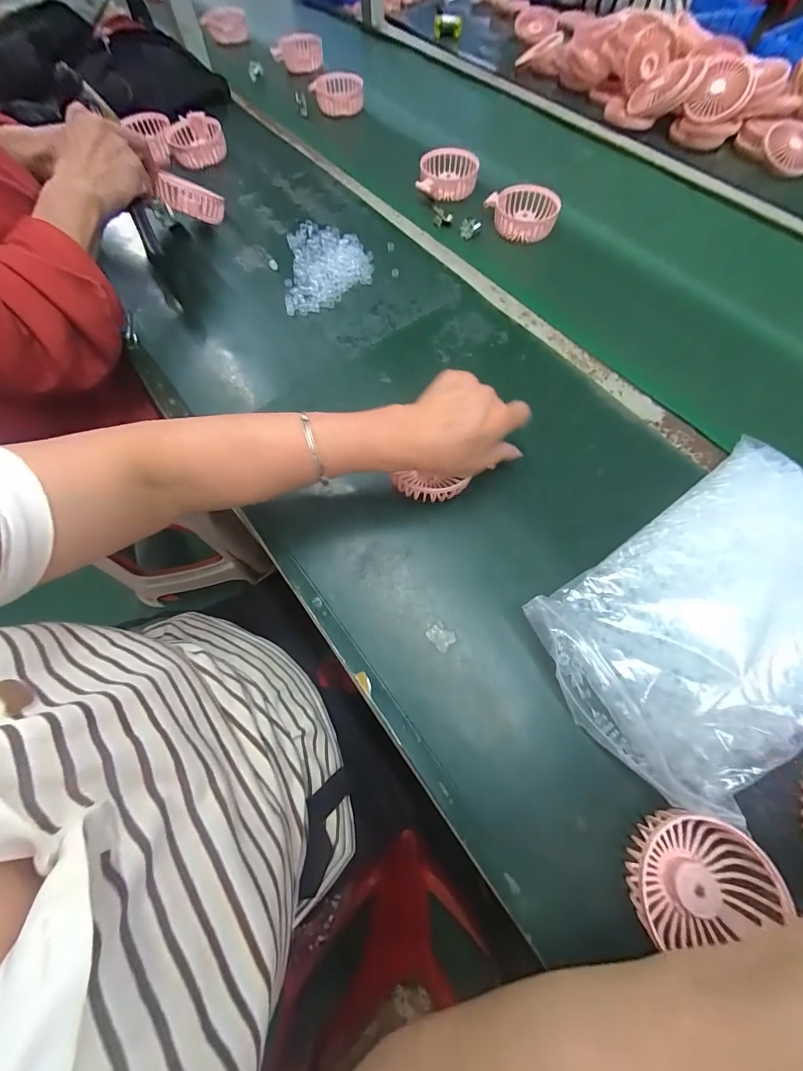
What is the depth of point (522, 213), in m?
0.516
